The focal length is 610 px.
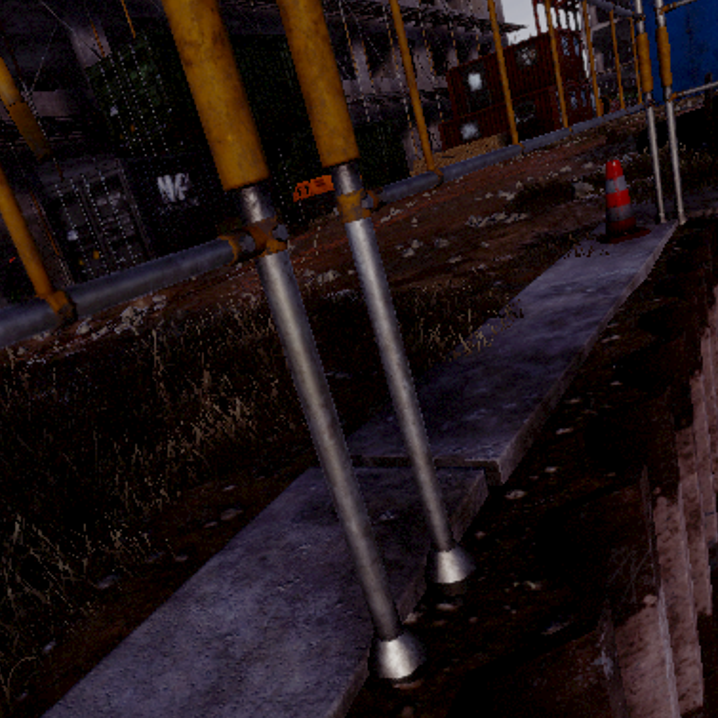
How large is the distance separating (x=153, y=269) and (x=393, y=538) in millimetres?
964

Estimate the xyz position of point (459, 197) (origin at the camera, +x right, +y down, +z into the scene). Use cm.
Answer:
(185, -295, 1152)

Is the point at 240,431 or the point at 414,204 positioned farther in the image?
the point at 414,204

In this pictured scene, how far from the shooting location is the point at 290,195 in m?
18.5

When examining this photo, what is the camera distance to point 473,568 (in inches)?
50.7

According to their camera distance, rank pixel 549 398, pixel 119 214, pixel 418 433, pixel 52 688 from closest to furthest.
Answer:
pixel 418 433, pixel 52 688, pixel 549 398, pixel 119 214

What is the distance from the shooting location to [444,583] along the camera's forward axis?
127 centimetres

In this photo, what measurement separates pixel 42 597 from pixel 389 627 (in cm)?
107

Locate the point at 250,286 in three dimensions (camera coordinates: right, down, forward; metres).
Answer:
(-1.39, -0.90, 7.82)

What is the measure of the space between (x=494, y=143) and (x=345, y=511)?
97.4 ft

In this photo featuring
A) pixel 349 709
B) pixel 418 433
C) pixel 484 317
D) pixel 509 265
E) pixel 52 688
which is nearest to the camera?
pixel 349 709

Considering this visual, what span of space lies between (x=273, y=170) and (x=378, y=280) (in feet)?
59.9

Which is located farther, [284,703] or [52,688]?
[52,688]

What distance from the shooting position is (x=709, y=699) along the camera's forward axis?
2643mm

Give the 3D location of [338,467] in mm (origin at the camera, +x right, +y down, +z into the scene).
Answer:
(-35, 179, 981)

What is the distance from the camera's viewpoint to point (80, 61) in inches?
725

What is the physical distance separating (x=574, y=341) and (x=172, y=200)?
508 inches

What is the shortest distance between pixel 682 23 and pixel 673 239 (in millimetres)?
58695

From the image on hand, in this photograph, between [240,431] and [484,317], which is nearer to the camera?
[240,431]

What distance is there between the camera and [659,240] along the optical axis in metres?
3.77

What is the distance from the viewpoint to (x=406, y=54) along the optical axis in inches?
52.3

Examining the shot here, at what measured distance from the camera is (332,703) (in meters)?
1.01

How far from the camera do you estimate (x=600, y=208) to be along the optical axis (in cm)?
561
